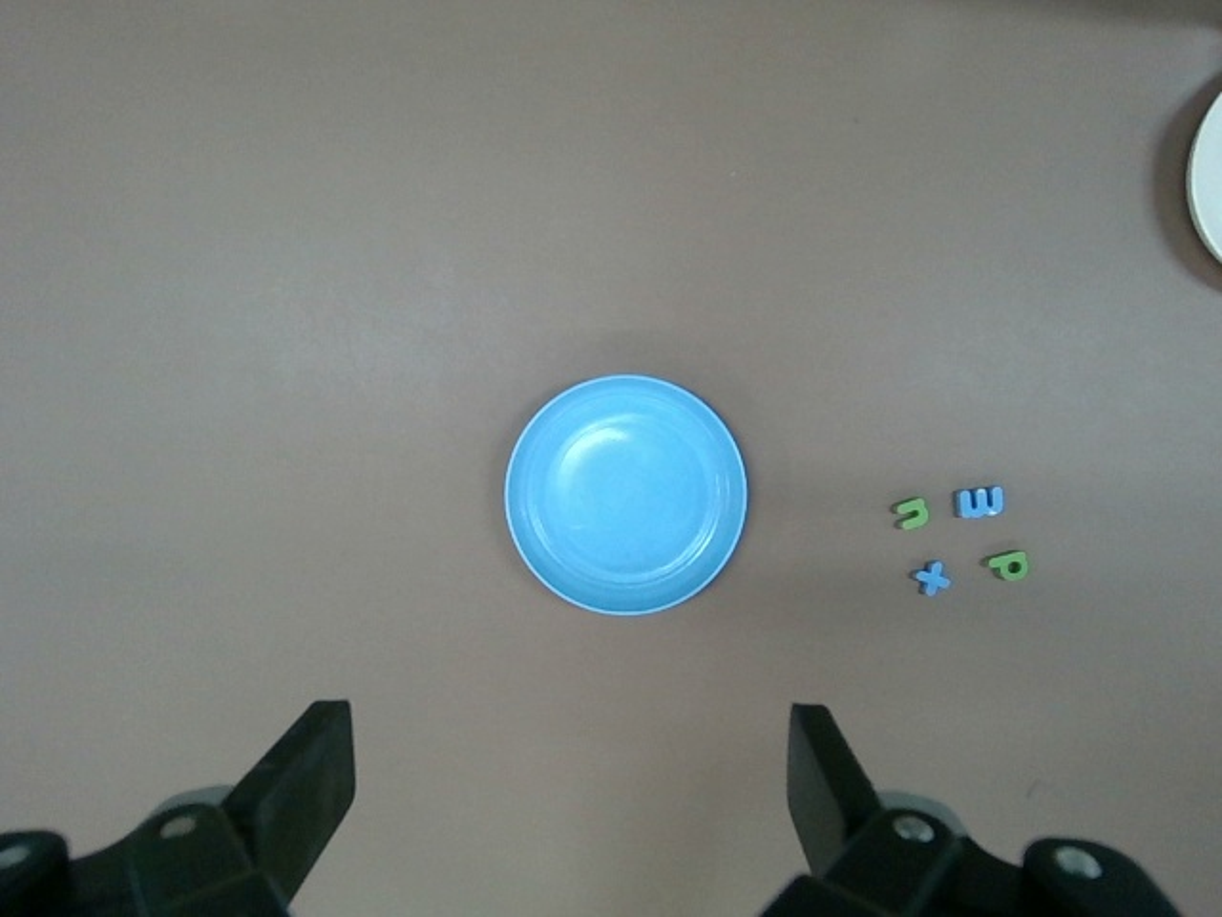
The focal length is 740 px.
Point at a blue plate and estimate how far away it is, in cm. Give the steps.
Pixel: (627, 497)
Opposite edges: (505, 494), (747, 494)
Size in pixels = 747 - 505 = 242 px
Physical size ≈ 20.0 cm
Distance from the camera = focal length · physical size / size in pixels = 740 · 20.0 / 242 = 61.2 cm
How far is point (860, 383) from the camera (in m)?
0.627
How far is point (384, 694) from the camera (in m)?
0.650
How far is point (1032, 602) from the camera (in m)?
0.642
